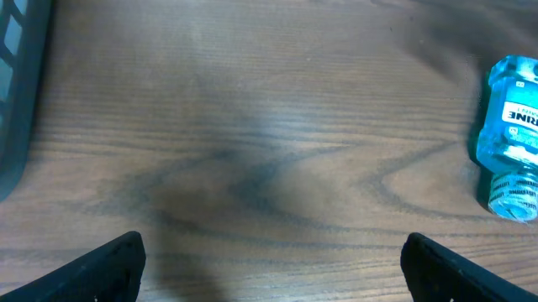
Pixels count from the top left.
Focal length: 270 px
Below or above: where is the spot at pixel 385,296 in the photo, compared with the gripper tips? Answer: Below.
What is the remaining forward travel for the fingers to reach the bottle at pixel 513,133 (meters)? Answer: 0.15 m.
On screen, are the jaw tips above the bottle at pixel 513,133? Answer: No.
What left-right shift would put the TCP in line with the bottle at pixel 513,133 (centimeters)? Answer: 21 cm right.
